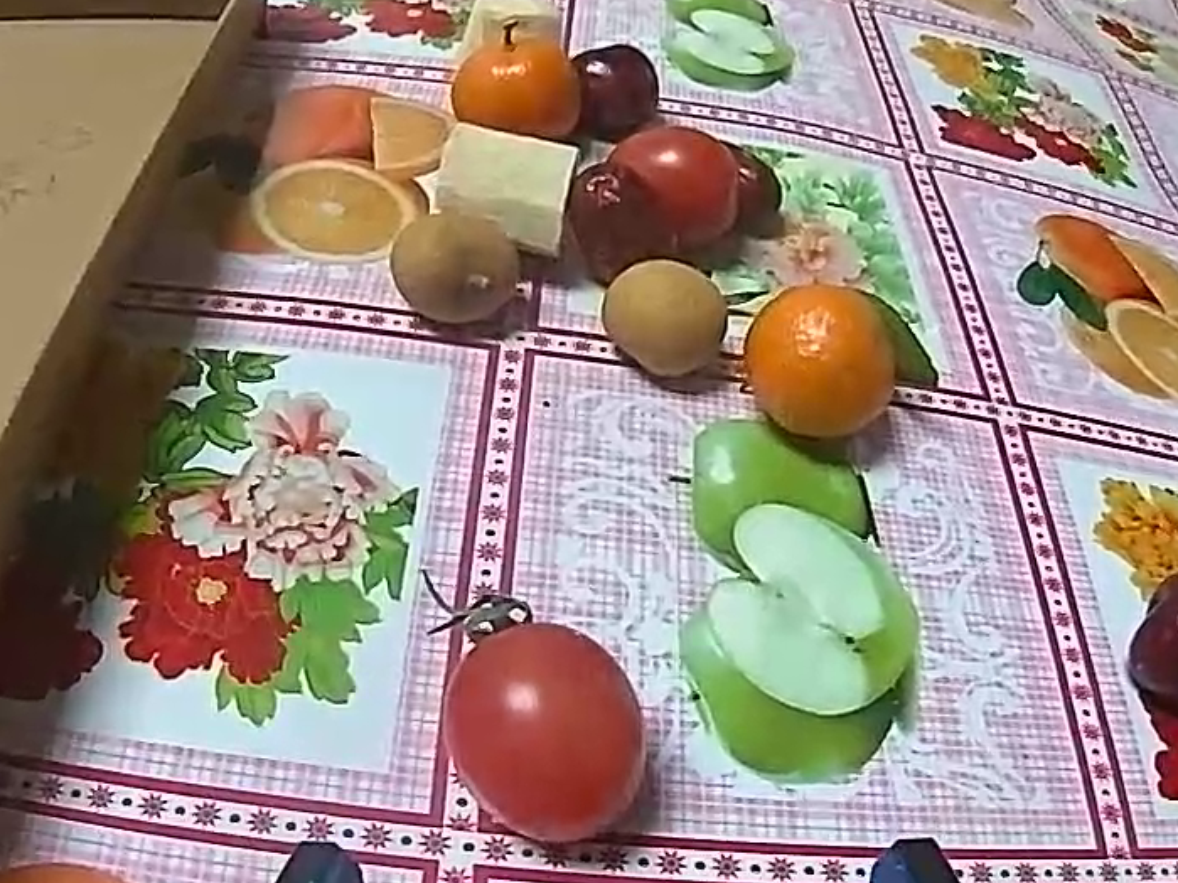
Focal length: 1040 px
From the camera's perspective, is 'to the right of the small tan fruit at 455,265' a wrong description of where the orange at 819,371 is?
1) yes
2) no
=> 2
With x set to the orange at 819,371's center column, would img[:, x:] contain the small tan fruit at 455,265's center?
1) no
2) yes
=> 1
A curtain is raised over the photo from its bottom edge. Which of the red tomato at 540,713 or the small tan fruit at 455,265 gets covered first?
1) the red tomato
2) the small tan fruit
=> 1
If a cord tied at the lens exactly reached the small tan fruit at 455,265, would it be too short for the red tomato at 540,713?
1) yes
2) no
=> 2
